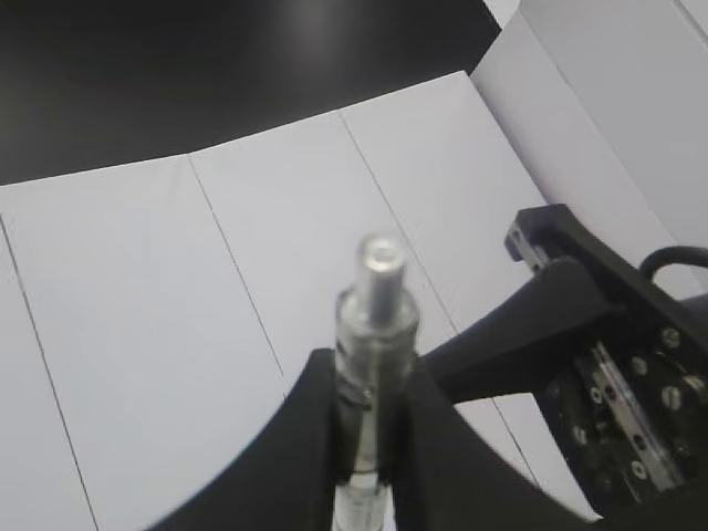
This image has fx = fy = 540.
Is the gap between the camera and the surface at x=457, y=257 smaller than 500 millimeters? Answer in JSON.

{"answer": false}

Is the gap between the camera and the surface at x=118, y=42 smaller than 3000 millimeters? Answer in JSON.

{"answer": true}

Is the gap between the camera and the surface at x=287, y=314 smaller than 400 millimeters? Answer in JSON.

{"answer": false}

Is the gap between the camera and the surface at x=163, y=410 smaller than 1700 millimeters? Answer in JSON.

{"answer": true}

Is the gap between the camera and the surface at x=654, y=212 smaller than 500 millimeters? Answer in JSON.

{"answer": false}

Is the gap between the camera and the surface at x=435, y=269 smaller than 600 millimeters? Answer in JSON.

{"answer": false}

